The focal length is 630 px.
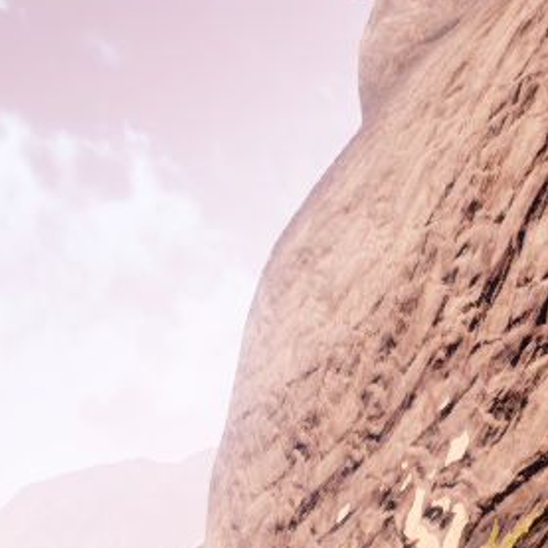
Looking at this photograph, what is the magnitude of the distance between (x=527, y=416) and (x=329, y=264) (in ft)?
35.0

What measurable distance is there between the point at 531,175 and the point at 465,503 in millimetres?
3843

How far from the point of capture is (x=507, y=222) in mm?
7504

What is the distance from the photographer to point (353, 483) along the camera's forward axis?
387 inches

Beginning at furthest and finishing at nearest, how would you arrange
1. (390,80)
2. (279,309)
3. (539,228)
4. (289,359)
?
(390,80), (279,309), (289,359), (539,228)

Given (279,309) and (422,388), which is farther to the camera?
(279,309)

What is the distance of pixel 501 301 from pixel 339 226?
938 cm

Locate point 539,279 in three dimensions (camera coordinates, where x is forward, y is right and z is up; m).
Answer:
(6.12, 2.66, -0.04)

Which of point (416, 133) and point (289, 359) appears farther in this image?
point (289, 359)

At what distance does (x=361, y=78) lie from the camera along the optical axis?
29.0 m

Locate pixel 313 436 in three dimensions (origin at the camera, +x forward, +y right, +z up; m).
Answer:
(12.75, 0.86, -3.06)

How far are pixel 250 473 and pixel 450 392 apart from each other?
8.45 meters

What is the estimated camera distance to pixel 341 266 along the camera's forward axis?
1498 centimetres

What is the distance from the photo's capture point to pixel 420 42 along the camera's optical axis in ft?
80.9

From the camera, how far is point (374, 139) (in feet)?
54.4

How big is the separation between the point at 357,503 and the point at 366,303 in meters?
4.48

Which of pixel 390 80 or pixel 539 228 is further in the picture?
pixel 390 80

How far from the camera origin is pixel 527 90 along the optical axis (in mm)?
8216

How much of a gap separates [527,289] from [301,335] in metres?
9.55

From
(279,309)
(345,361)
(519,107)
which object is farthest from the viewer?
(279,309)

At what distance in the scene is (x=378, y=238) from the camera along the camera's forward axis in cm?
1324

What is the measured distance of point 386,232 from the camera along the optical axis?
12.9 meters

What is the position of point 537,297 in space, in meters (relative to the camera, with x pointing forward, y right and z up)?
(6.00, 2.58, -0.21)
